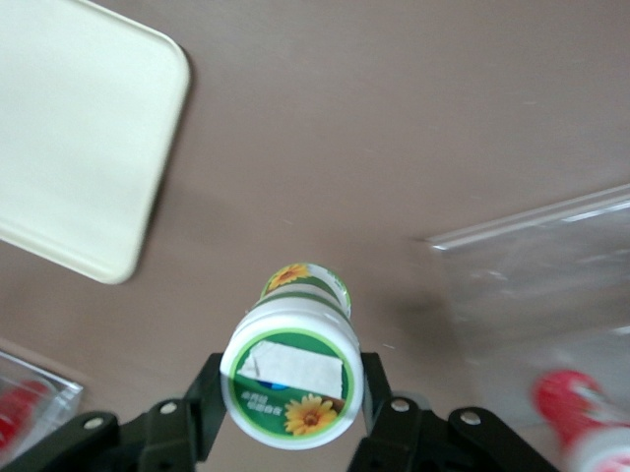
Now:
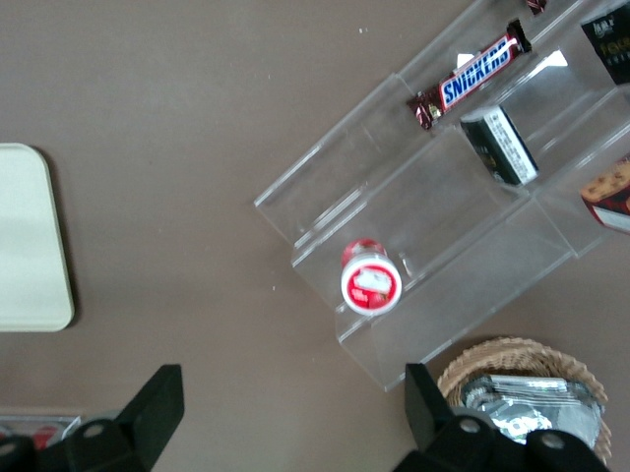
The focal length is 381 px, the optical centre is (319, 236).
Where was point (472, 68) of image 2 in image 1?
out of view
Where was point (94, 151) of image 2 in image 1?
[257, 91]
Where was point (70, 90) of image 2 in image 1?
[268, 0]
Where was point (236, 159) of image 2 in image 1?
[431, 184]
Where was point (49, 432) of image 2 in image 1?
[36, 389]
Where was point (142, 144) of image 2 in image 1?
[325, 110]
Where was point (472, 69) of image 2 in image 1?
out of view
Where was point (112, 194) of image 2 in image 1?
[254, 153]
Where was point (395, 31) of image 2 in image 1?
out of view
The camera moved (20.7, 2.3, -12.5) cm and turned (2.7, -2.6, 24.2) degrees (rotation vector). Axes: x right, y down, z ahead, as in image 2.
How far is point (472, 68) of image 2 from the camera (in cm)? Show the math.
Match in image 1: out of view, so can't triangulate
Depth by eye ≈ 41.4 cm
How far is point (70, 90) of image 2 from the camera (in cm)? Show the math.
Match in image 1: (268, 0)
Lens distortion: small
With the camera's turn undone = (268, 0) rotated by (-2.7, 2.6, -24.2) degrees = (201, 62)
Shift in x = 201 - 70 = 131 px
Pixels from centre = 201 - 319 = -118 px
Depth = (focal length * move right - pixels from centre * move ahead) / shift = (381 * 20.7 - (-118) * (-12.5)) / 131 = (7886.7 - 1475) / 131 = 6411.7 / 131 = 48.9 cm
